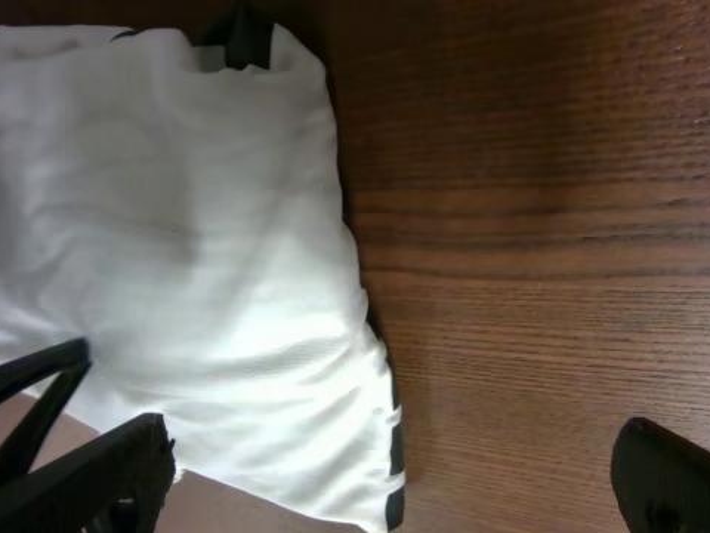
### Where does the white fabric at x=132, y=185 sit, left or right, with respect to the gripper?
Left.

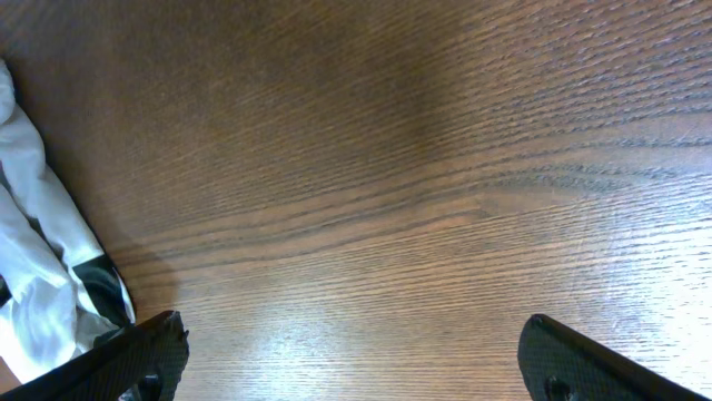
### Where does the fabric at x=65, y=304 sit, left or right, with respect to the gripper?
Left.

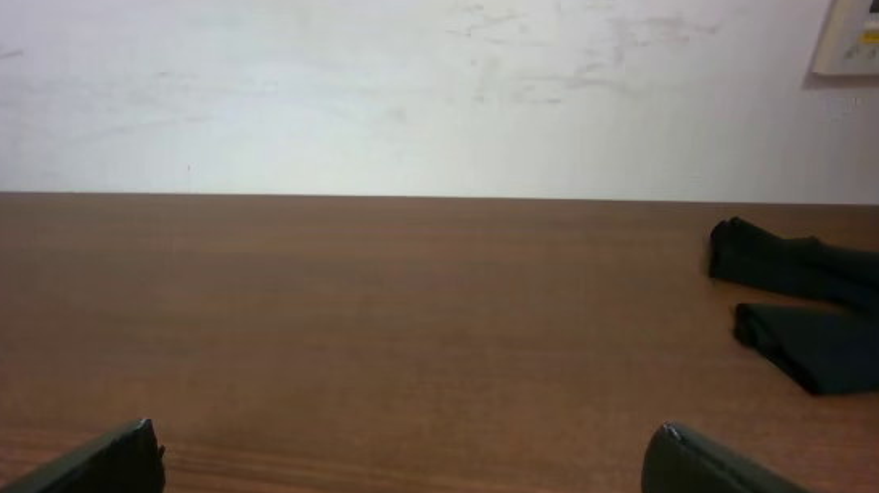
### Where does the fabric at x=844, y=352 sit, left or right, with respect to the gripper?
Right.

